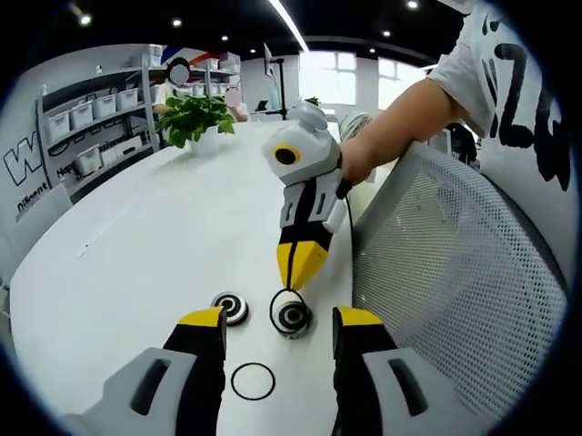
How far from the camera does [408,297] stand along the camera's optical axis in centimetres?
17.9

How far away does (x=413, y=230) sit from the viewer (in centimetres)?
21.4

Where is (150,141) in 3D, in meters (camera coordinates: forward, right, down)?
(2.077, -1.986, -1.156)

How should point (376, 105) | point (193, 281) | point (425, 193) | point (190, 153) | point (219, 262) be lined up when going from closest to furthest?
point (425, 193)
point (193, 281)
point (219, 262)
point (190, 153)
point (376, 105)

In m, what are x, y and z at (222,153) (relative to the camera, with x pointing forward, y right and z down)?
(0.771, -0.288, -0.294)

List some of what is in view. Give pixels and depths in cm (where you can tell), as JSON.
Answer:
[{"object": "loose rubber ring", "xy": [252, 381]}, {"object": "thin black rubber ring", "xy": [283, 301]}, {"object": "mesh chair", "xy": [454, 281]}, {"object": "potted plant", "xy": [195, 116], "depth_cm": 64.9}]

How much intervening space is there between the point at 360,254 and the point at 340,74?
570.7 cm

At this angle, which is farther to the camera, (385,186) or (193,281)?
(385,186)

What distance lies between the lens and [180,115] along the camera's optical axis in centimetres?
60.5

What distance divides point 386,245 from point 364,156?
13.3cm

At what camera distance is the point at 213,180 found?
0.534 metres

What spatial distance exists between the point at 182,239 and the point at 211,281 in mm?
126

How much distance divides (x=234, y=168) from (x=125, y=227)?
389 millimetres

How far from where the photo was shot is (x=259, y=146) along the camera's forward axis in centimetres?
82.9

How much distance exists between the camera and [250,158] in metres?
0.685

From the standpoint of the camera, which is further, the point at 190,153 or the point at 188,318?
the point at 190,153

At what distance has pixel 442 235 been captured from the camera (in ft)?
0.545

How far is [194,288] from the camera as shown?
0.773 ft
